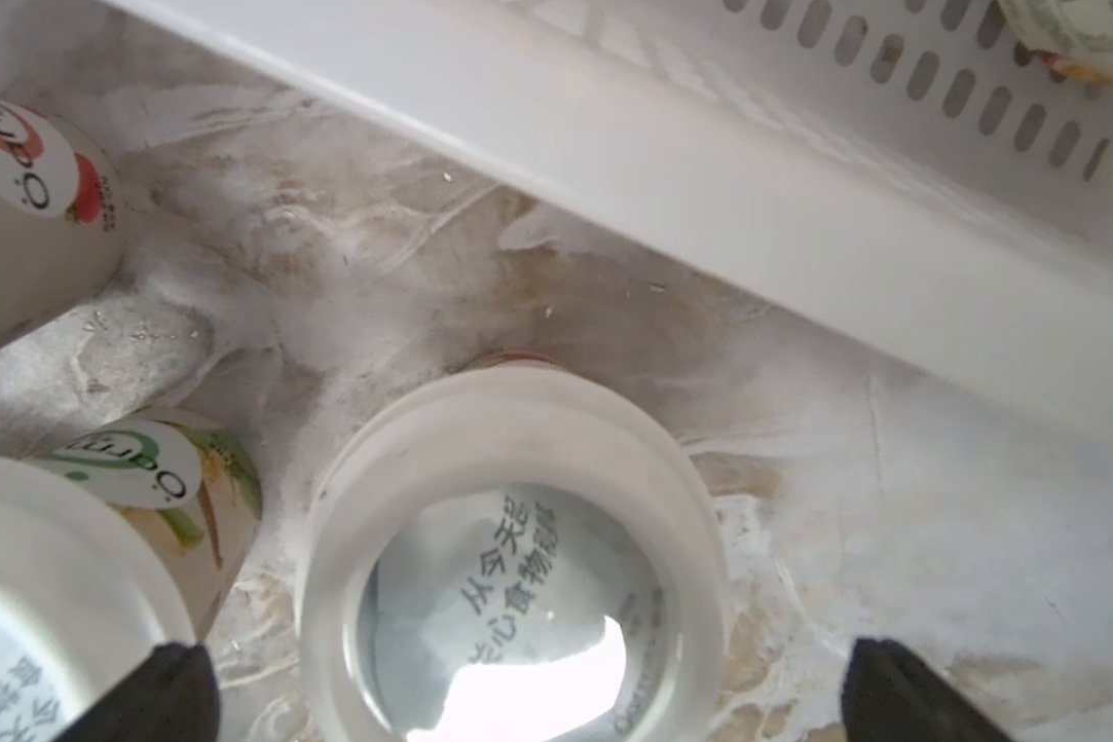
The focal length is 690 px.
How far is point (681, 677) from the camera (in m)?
0.106
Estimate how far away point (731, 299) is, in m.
0.176
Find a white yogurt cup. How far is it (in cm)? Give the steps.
Location: (518, 609)
Edges: (305, 573), (724, 643)
Apparent span = √((724 − 305)² + (643 − 573)²) = 425 px
True span ≈ 6.5 cm
Distance from the camera = focal length × true span / apparent span = 690 × 6.5 / 425 = 10.6 cm
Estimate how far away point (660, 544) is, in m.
0.102
